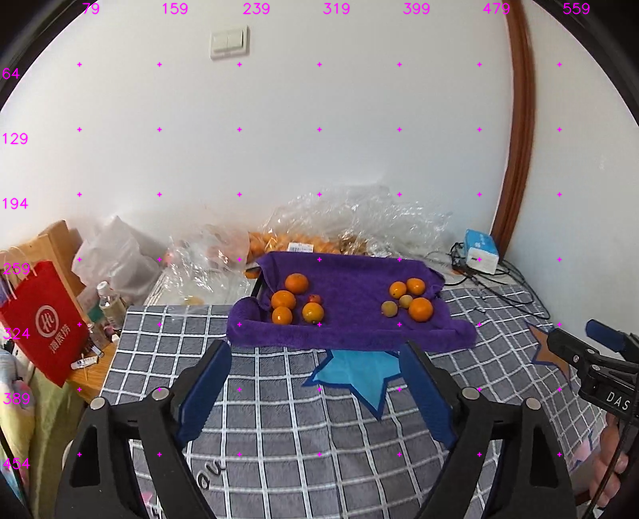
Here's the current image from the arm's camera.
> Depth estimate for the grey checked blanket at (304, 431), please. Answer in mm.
245 millimeters
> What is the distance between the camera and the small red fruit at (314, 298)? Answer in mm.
409 millimeters
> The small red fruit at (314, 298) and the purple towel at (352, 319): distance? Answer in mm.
71 millimeters
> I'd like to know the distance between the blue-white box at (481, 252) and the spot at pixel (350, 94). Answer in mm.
493 millimeters
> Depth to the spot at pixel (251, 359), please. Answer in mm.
329 millimeters
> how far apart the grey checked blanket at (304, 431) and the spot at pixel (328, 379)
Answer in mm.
83 millimeters
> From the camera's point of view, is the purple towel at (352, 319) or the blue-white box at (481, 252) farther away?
The blue-white box
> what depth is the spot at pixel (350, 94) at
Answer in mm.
439 millimeters
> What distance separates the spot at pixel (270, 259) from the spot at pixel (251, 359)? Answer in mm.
218 millimeters
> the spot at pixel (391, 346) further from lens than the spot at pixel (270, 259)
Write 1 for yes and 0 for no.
0
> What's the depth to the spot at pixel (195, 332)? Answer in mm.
358 millimeters
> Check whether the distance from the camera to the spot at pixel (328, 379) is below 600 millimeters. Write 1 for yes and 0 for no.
1
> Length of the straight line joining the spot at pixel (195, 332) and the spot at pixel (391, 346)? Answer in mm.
307 millimeters
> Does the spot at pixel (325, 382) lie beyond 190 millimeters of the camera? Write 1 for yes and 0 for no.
1
